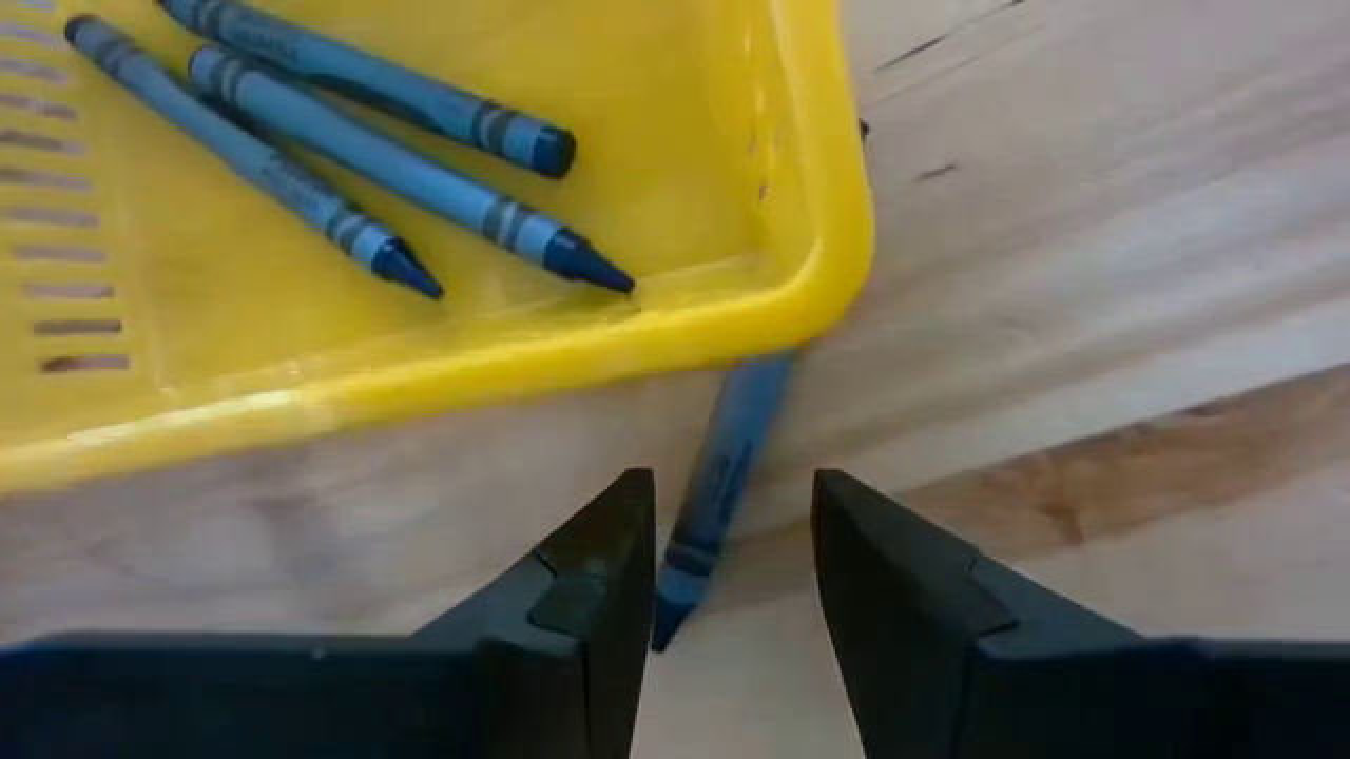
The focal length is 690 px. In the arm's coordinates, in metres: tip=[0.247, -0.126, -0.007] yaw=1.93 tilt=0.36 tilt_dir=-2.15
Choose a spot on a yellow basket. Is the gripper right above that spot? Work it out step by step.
Yellow basket: at (813, 251)
Spot straight below the gripper: (744, 500)
Offset right in the picture ~ 0.012 m
Offset up in the picture ~ 0.033 m
Picture right, in the arm's axes = (cos(yaw), sin(yaw)) = (cos(1.93), sin(1.93)) = (-0.352, 0.936)
Picture up, in the arm's axes = (-sin(yaw), cos(yaw)) = (-0.936, -0.352)
Move = offset right * picture right + offset up * picture up = 0.012 * (-0.352, 0.936) + 0.033 * (-0.936, -0.352) = (-0.035, 0.000) m
Target = tip + move = (0.247, -0.126) + (-0.035, 0.000) = (0.212, -0.126) m
Distance to move = sqrt((-0.035)**2 + 0.000**2) = 0.035 m
Lined up (within 0.02 m)? 0.035 >= 0.02, so no
